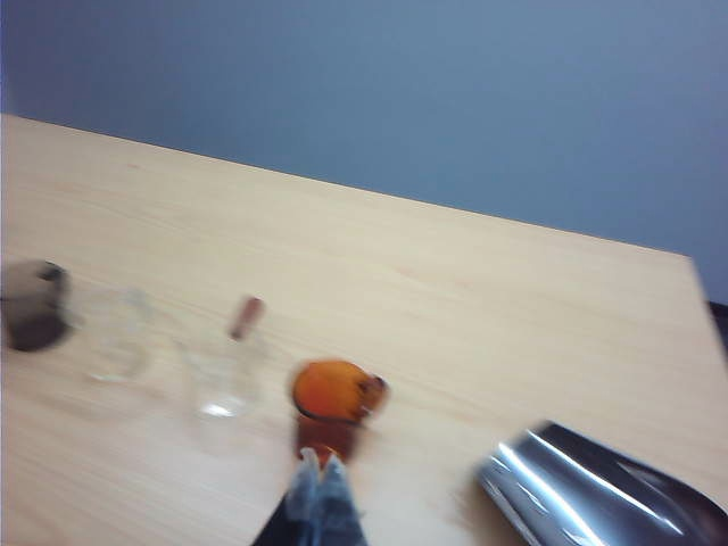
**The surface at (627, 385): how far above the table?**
About 0.0 centimetres.

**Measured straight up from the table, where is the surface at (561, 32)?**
About 24.8 centimetres.

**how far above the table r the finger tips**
About 25.1 centimetres.

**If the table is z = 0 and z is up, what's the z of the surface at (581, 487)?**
About 1.9 centimetres.

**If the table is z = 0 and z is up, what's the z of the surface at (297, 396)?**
About 5.9 centimetres.

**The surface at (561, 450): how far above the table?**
About 2.2 centimetres.

